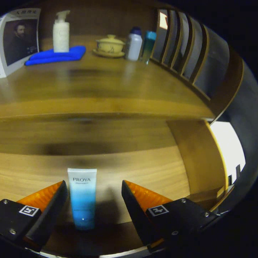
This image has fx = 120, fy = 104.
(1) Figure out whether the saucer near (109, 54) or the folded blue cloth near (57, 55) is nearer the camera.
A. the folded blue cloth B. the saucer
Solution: A
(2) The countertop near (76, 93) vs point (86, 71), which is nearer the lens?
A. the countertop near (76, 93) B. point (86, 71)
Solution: A
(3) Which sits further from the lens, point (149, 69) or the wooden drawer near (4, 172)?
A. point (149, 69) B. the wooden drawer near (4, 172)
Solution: A
